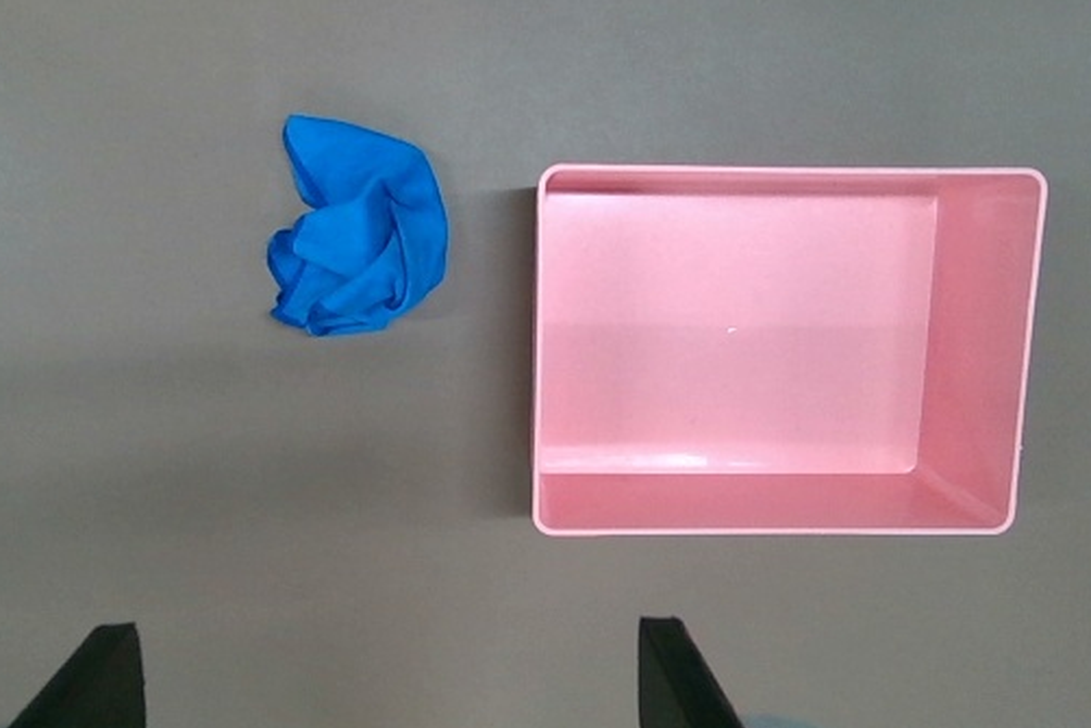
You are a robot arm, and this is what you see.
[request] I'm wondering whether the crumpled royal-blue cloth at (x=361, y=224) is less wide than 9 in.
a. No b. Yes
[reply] b
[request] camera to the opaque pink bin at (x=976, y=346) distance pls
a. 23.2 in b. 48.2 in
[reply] a
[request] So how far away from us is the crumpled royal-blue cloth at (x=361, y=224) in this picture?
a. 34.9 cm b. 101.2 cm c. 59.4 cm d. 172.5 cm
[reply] c
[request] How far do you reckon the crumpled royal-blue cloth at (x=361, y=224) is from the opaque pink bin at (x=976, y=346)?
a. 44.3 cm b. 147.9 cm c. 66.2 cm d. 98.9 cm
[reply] a
